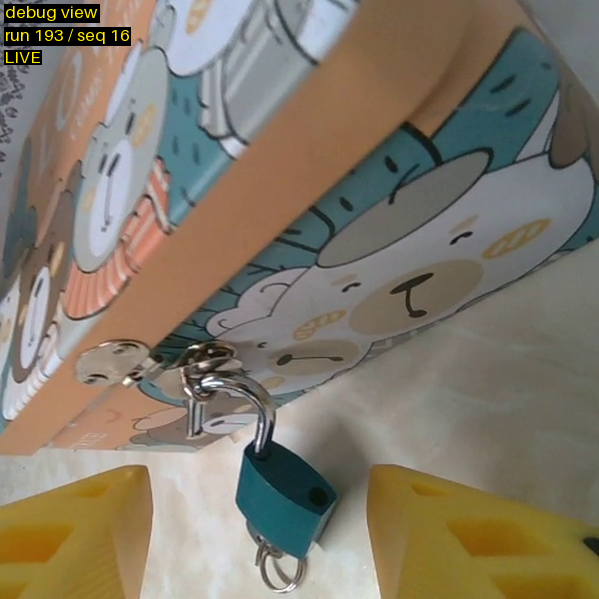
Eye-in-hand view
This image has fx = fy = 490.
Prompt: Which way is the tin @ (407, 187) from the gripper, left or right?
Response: right

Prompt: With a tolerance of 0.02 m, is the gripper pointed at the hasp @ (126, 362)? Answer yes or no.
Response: no

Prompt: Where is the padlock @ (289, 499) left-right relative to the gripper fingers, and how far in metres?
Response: 0.007 m to the right

